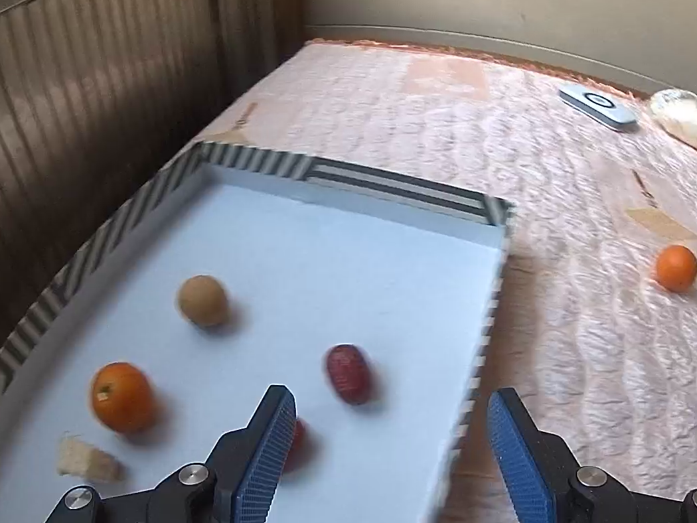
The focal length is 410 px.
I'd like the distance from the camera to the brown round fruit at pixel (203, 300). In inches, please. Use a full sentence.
Relative to the camera, the brown round fruit at pixel (203, 300) sits at a depth of 7.5 inches.
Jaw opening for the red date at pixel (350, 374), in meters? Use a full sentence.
A grasp on the red date at pixel (350, 374) requires a jaw opening of about 0.019 meters.
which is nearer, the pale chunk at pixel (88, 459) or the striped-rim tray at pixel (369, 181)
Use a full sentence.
Looking at the pale chunk at pixel (88, 459) and the striped-rim tray at pixel (369, 181), the camera sits closer to the pale chunk.
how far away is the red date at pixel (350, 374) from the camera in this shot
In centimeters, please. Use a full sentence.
The camera is separated from the red date at pixel (350, 374) by 17.3 centimeters.
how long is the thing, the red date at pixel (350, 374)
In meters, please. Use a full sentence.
Based on the photo, the length of the red date at pixel (350, 374) is estimated at 0.029 meters.
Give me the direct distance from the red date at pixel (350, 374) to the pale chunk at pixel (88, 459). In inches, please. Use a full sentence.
The estimated distance from the pale chunk at pixel (88, 459) to the red date at pixel (350, 374) is 4.8 inches.
